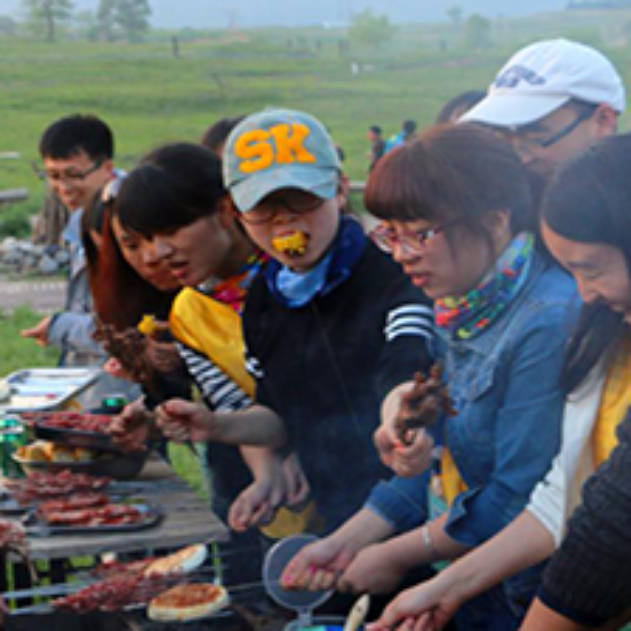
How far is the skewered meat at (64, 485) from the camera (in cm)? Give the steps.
Edges: (5, 487), (109, 484)
Physical size ≈ 36.6 cm
Size in pixels = √((109 − 5)² + (487 − 484)²) = 104 px
Focal length ≈ 1120 px
Depth = focal length × physical size ÷ size in pixels = 1120 × 36.6 ÷ 104 = 394.2 cm
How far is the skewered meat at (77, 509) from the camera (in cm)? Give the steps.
Edges: (34, 515), (110, 502)
Physical size ≈ 25.6 cm
Size in pixels = √((110 − 34)² + (515 − 502)²) = 77 px
Depth = focal length × physical size ÷ size in pixels = 1120 × 25.6 ÷ 77 = 372.4 cm
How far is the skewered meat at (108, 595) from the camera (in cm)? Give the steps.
Edges: (60, 610), (177, 575)
Physical size ≈ 33.9 cm
Size in pixels = √((177 − 60)² + (610 − 575)²) = 122 px
Depth = focal length × physical size ÷ size in pixels = 1120 × 33.9 ÷ 122 = 311.2 cm
